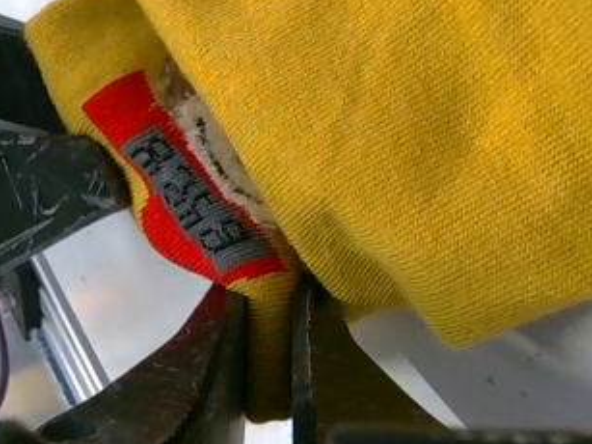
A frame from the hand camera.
**What's the distance to the spot at pixel (180, 93) from the camera position?**
13.7 centimeters.

**Determine whether the spot at pixel (201, 282) is located at a distance greater than 10 centimeters from the camera. Reply YES or NO.**
YES.

**Give the 3D distance separating the spot at pixel (27, 89) and the spot at pixel (253, 215).**
8.6 centimeters.

